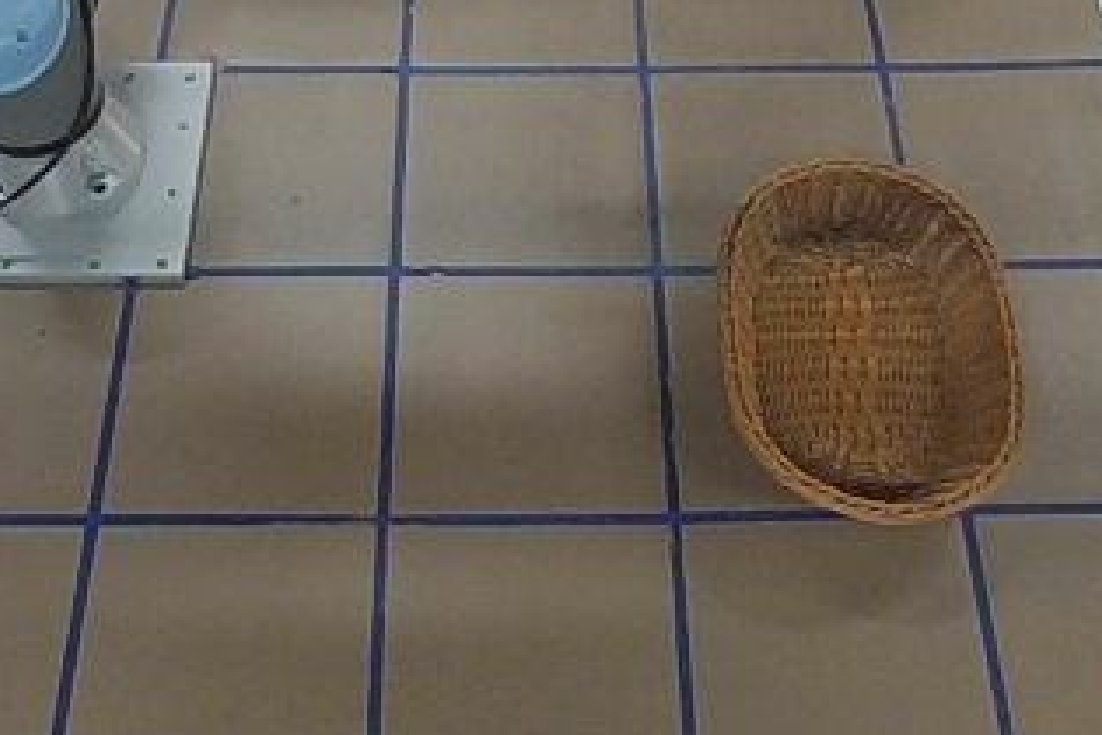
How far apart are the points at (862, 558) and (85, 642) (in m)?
0.62
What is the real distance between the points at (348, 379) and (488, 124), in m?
0.31
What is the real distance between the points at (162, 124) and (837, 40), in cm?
68.0
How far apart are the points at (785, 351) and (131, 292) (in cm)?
58.9
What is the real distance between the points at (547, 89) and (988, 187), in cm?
43.5
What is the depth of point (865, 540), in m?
1.05
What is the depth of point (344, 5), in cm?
134.8
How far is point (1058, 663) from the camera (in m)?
1.00
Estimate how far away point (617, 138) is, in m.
1.26
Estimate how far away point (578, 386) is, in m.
1.12
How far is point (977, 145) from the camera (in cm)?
125.2
